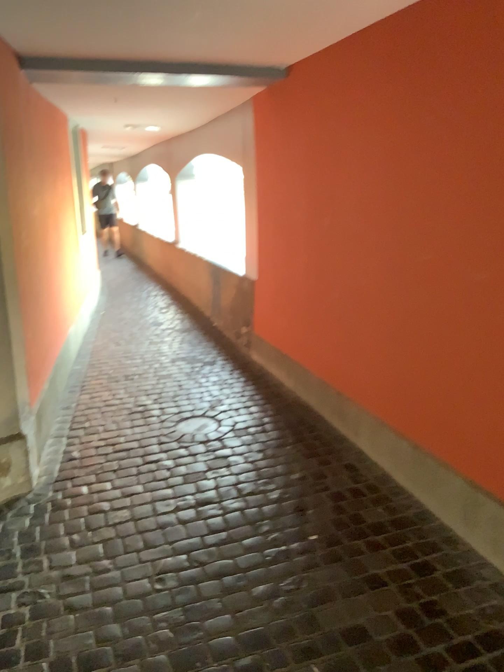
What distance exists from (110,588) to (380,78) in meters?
2.40

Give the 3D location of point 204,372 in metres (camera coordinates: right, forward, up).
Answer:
(-0.36, 4.18, -0.29)

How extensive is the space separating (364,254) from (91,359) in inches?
99.7

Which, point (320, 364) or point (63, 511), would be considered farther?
point (320, 364)

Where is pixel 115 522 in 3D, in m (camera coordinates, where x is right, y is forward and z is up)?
(-0.59, 2.41, -0.81)

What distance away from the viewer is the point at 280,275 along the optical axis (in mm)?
3975

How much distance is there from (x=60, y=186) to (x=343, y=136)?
2.43m

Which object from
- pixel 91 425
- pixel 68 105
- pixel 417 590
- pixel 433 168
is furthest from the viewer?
pixel 68 105

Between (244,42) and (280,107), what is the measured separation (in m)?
0.88

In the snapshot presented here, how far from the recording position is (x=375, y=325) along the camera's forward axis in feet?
9.28

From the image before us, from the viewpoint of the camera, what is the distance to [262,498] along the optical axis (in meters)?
2.58

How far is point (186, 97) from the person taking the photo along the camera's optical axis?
13.6ft

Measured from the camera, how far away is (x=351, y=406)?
3176mm

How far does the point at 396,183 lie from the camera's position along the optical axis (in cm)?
252

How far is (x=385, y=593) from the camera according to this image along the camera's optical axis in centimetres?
200

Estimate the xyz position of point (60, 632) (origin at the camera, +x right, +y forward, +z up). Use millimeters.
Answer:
(-633, 1850, -980)

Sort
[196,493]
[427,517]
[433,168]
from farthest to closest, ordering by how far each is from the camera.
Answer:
[196,493] > [427,517] > [433,168]

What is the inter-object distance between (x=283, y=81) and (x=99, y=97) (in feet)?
4.53

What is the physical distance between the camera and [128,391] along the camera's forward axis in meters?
3.84

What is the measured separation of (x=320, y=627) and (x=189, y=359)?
9.33ft

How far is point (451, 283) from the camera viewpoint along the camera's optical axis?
224 cm

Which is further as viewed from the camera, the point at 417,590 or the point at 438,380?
the point at 438,380

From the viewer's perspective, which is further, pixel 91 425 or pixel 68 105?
pixel 68 105
